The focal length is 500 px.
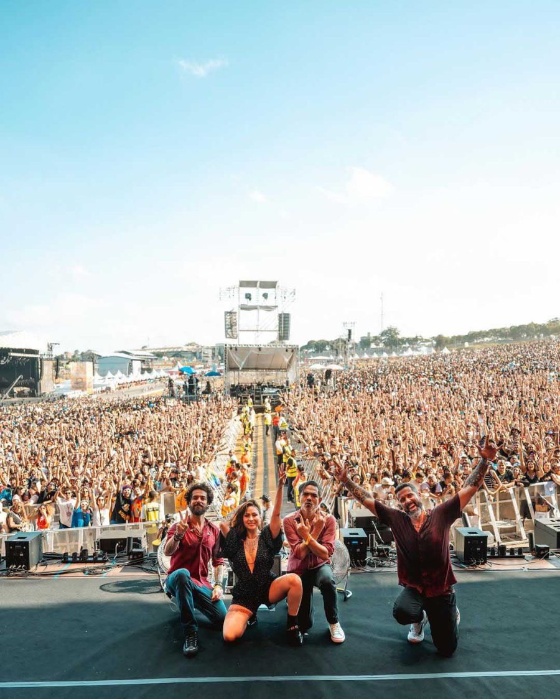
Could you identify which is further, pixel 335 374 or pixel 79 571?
pixel 335 374

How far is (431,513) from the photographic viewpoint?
3.44m

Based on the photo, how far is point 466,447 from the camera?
10.7 m

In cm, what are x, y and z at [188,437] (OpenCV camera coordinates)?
(-256, 246, 1388)

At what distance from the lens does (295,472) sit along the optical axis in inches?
377

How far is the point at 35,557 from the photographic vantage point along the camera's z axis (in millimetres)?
4980

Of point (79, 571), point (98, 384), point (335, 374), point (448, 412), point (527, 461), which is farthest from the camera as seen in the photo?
point (98, 384)

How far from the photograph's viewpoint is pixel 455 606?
3.27 m

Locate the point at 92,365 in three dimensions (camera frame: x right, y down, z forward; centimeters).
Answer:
(-2028, 178, 5372)

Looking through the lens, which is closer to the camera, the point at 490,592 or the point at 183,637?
the point at 183,637

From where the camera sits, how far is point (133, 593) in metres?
4.32

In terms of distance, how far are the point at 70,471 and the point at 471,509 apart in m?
8.14

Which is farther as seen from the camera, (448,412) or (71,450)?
(448,412)

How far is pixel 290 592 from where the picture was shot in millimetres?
3426

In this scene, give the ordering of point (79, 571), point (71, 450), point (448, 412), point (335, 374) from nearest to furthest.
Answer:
point (79, 571) → point (71, 450) → point (448, 412) → point (335, 374)

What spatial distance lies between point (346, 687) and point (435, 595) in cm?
84

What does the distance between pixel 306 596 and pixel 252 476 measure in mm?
10077

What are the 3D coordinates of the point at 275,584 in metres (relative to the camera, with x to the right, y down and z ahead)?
(-0.03, 1.65, 3.48)

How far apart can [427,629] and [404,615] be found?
0.47 metres

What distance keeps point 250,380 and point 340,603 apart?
3475cm

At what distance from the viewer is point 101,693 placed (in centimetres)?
286

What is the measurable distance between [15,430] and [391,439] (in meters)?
14.0

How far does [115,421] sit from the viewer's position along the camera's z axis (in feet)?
63.4
